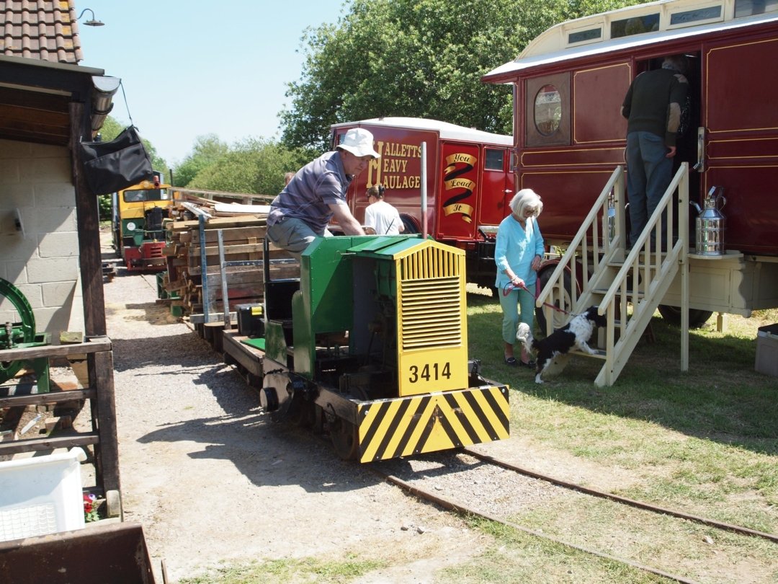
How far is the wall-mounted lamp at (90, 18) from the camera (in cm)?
781.2
